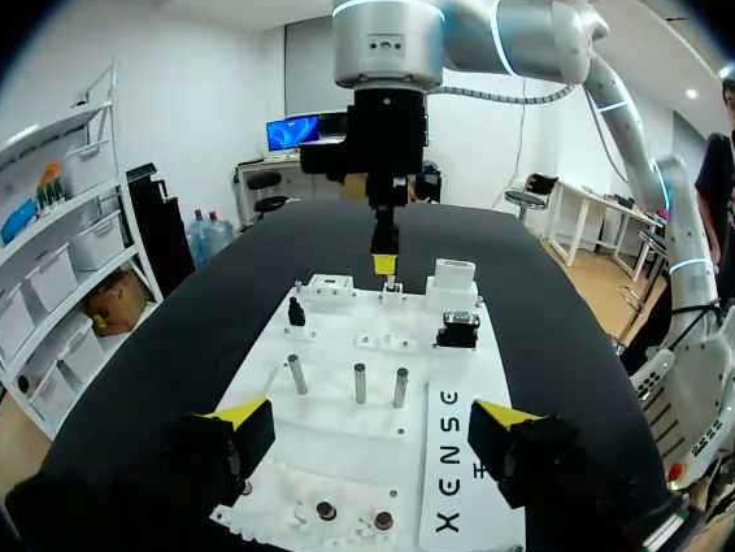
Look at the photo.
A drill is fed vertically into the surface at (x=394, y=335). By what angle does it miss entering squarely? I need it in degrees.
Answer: 1 degree
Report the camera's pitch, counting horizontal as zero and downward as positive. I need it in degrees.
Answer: 29 degrees
